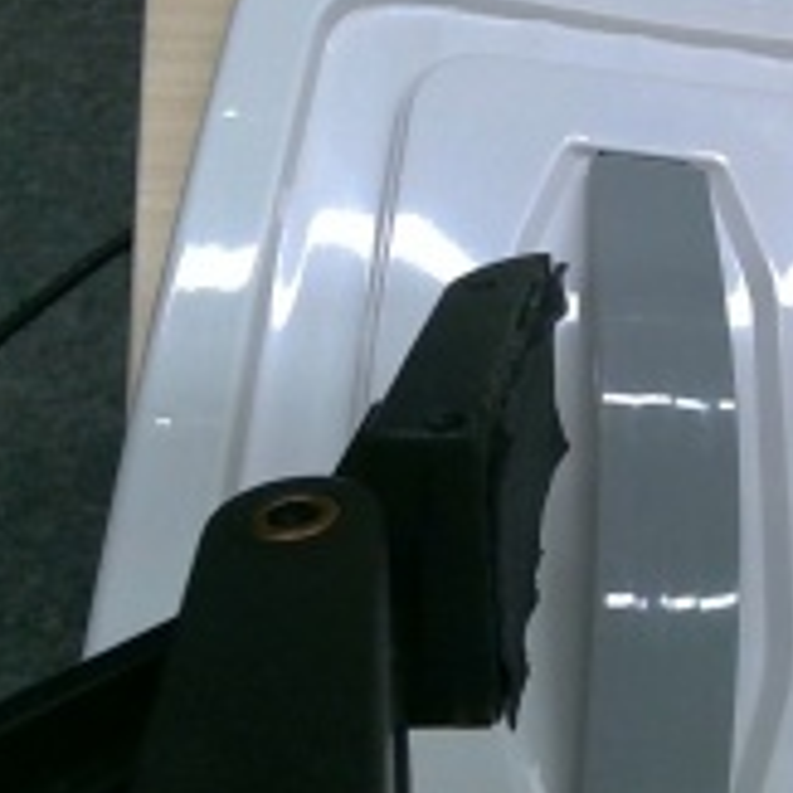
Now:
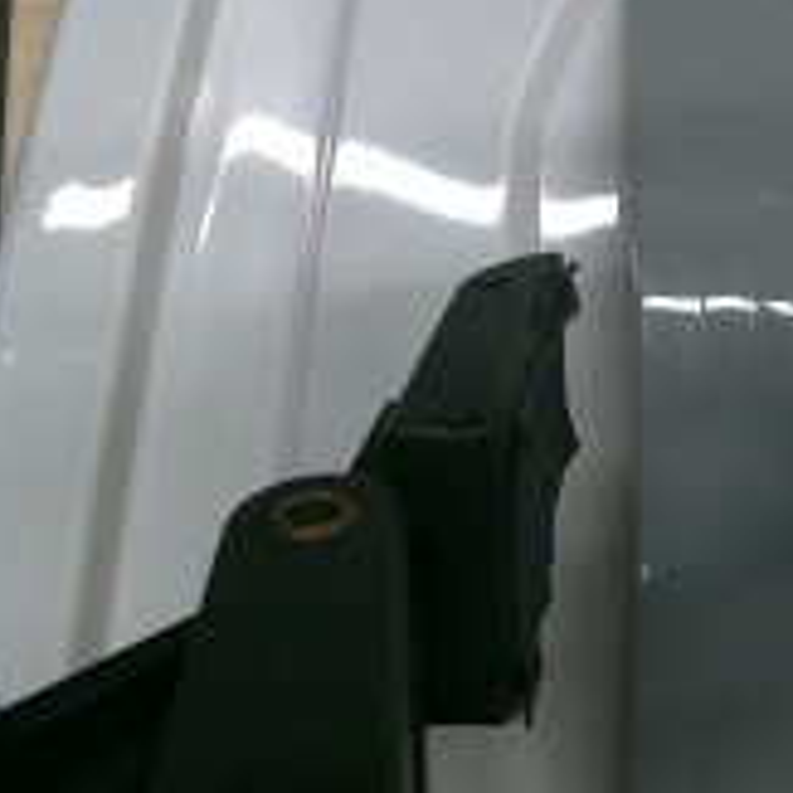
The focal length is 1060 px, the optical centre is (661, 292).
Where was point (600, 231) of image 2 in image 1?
[570, 340]
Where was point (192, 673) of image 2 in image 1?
on the gripper
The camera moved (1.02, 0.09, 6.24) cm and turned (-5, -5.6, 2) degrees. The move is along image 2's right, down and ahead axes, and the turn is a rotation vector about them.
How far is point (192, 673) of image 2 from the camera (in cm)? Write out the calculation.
Same point in image 1: it moves with the camera, so can't triangulate
Depth ≈ 5.6 cm
